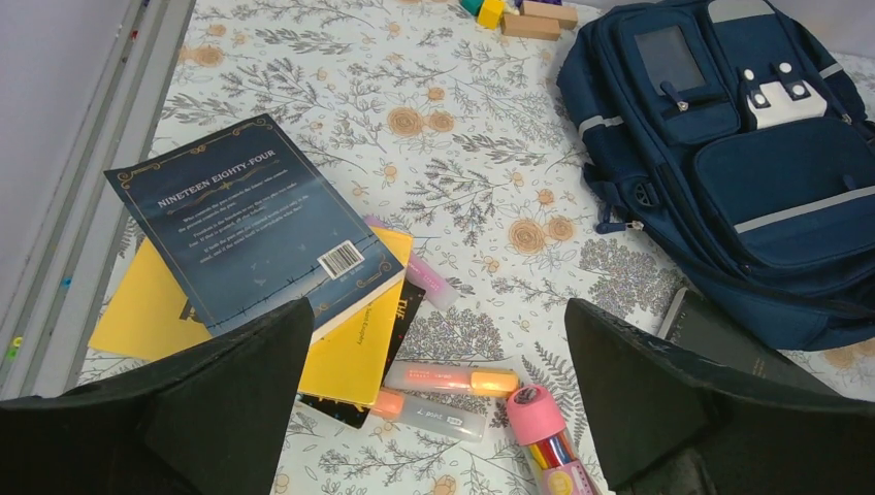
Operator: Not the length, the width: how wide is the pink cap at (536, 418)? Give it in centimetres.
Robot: Roughly 4.1 centimetres.
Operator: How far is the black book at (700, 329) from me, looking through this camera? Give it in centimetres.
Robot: 43.8 centimetres.
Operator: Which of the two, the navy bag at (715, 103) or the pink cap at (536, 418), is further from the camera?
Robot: That's the navy bag.
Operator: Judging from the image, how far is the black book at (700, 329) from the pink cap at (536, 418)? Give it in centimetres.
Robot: About 20.7 centimetres, straight-line.
